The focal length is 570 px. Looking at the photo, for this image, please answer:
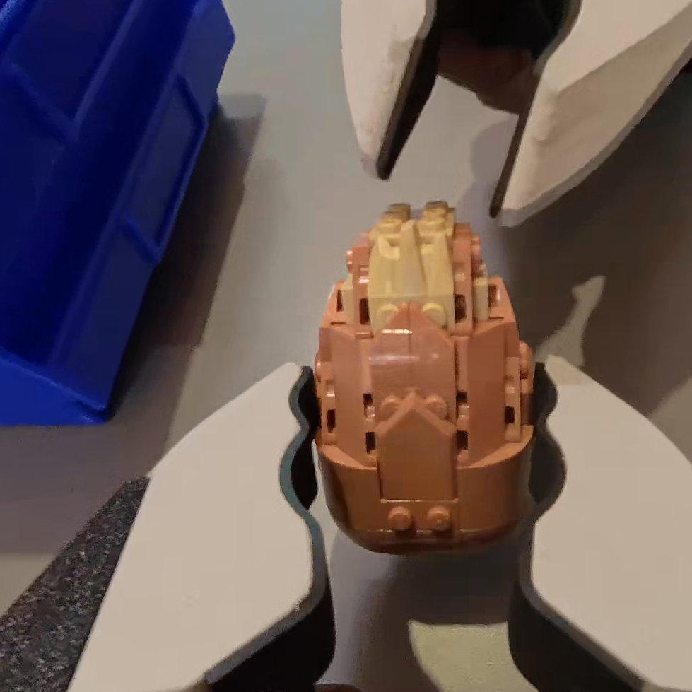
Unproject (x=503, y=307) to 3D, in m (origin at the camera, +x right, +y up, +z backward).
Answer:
(0.033, 0.007, -0.114)

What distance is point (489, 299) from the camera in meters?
0.117

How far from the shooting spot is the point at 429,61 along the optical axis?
107 millimetres

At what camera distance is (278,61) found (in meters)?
0.332

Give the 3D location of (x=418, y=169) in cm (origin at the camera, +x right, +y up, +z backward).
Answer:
(3.5, 7.7, -26.1)

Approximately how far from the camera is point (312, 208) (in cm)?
26.3

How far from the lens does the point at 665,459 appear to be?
0.086m

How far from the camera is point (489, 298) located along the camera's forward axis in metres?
0.117

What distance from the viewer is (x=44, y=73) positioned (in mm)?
181

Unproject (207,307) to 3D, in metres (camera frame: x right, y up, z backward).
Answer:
(-0.053, 0.014, -0.245)

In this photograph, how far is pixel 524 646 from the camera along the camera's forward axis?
0.227 ft

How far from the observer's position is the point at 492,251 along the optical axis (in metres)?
0.224
